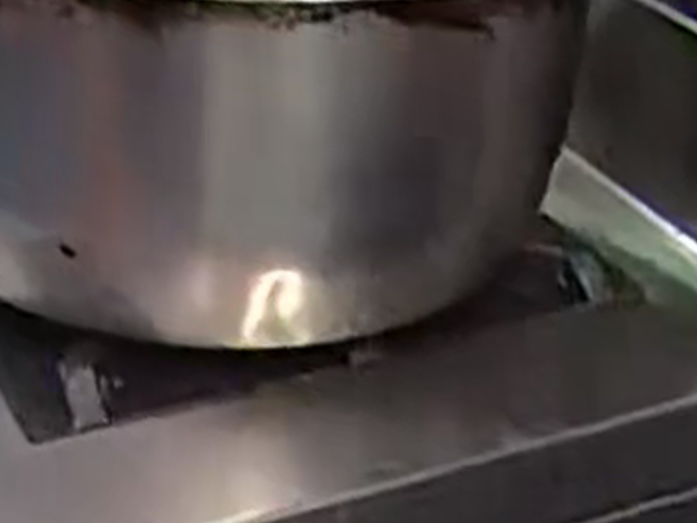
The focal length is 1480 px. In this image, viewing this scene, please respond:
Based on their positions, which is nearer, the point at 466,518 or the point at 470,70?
the point at 470,70

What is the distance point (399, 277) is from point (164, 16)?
17.3cm

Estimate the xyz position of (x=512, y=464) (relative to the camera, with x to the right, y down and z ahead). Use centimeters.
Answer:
(6.6, 8.2, 59.9)

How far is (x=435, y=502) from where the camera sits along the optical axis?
588mm

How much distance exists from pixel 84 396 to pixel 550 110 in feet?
0.858

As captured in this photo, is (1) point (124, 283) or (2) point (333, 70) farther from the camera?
(1) point (124, 283)

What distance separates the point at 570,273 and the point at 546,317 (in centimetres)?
3.9

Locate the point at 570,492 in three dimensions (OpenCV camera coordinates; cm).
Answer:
(9.3, 9.7, 62.3)

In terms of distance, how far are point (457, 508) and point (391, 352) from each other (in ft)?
0.244

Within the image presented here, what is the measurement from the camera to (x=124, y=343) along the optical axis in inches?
23.84

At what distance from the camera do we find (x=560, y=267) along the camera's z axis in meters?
0.703

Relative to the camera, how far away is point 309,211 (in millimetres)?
612

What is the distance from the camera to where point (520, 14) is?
557mm

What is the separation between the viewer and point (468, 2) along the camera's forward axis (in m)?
0.525

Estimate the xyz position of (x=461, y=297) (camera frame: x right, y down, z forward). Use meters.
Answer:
(0.049, 0.016, 0.650)

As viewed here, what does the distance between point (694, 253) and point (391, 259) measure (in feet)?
0.618

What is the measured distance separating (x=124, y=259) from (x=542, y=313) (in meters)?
0.199

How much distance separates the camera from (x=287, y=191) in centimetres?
60.5

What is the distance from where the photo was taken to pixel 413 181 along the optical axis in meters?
0.592

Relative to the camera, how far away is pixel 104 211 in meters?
0.578

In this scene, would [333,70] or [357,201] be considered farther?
[357,201]
